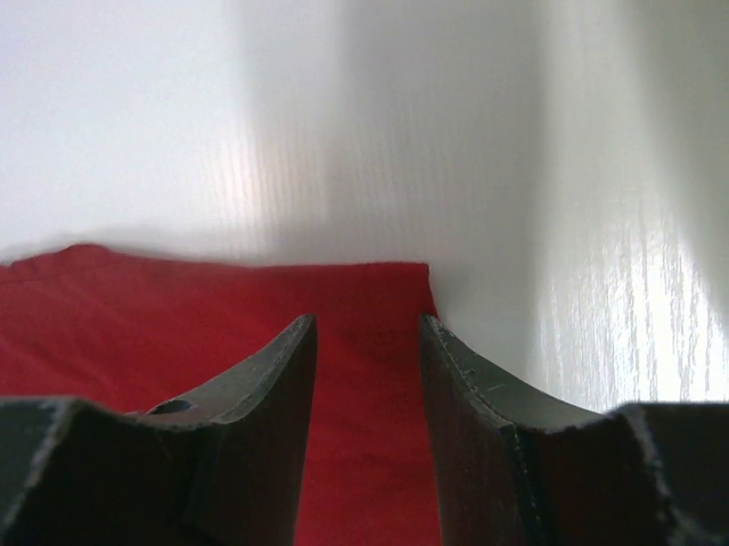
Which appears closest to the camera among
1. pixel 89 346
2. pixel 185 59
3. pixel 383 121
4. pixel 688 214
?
pixel 688 214

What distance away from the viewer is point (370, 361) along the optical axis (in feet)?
0.545

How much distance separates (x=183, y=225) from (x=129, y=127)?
5.1 cm

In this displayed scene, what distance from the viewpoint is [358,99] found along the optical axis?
153mm

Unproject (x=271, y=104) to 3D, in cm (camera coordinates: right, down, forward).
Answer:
(-3.7, -6.5, 16.6)

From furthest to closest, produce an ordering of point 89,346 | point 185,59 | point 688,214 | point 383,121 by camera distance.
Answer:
point 89,346
point 185,59
point 383,121
point 688,214

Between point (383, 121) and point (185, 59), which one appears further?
point (185, 59)

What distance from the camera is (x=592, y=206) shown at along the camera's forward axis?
132 millimetres

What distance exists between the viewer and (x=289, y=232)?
172 mm

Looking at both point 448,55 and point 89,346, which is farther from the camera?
point 89,346

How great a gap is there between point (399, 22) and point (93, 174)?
6.19 inches

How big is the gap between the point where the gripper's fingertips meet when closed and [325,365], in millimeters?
35

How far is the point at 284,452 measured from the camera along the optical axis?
0.306ft

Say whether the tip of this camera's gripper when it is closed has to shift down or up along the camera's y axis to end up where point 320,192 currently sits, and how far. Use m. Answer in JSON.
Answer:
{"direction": "up", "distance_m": 0.048}

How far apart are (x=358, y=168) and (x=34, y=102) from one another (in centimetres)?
17.6

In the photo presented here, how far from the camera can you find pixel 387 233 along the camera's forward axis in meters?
0.157

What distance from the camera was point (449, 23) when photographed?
13.9 centimetres

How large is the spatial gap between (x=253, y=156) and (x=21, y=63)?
0.143 meters

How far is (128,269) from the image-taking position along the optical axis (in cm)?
20.6

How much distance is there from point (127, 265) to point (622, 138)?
20.5 cm

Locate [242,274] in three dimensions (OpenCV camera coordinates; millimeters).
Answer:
(-52, -1, 182)

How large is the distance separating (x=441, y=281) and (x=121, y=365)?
0.169 meters

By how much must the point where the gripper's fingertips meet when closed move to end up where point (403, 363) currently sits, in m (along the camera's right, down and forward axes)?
(0.013, 0.015, 0.012)

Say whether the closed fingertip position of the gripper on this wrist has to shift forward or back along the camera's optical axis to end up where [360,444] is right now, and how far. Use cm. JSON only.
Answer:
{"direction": "forward", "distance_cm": 2.5}

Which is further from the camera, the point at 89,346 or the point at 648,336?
the point at 89,346

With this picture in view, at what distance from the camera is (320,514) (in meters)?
0.191

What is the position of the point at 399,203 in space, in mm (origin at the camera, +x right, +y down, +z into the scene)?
(10, -25, 154)
